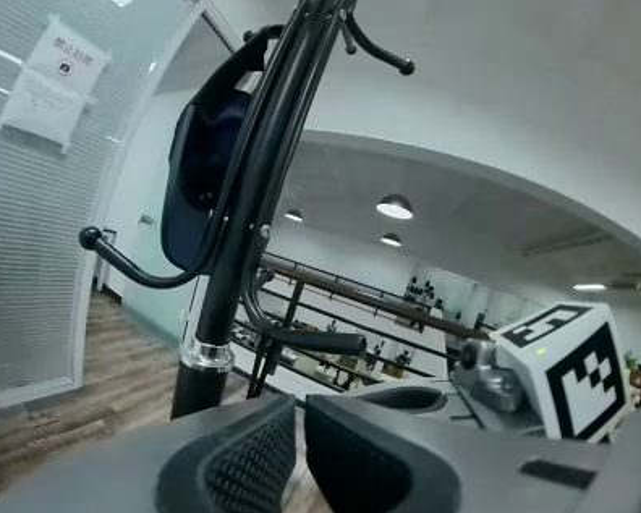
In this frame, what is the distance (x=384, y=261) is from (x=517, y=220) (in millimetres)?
2364

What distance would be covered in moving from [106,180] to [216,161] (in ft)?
3.837

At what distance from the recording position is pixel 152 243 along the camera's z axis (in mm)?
1899

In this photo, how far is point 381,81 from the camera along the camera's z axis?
174.6 centimetres

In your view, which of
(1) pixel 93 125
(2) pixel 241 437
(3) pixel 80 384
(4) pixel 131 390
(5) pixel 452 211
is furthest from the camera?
(5) pixel 452 211

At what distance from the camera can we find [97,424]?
0.734 metres

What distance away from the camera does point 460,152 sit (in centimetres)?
158.1

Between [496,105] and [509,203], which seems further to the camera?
[509,203]

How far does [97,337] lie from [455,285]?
571.4 centimetres

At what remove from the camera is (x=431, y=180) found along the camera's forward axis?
2966 mm

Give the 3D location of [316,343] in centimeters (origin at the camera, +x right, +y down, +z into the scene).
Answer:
(-0.2, 5.5, 14.8)

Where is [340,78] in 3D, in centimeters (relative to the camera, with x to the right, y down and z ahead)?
(19.9, -151.1, 183.3)

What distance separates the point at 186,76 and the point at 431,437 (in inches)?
123.67

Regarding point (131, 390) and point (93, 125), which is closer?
point (93, 125)

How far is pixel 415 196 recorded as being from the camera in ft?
11.159

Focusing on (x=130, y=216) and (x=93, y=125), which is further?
(x=130, y=216)

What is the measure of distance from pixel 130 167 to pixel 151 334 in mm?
1781

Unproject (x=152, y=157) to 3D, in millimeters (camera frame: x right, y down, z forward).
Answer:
(-1648, -1020, 2024)

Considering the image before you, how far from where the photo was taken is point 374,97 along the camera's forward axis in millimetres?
1753

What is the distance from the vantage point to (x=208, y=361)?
0.190m

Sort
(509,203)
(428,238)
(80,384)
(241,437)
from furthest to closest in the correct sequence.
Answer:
(428,238) > (509,203) > (80,384) > (241,437)

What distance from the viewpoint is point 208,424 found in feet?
0.212

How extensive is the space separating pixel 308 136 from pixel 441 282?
4.219m
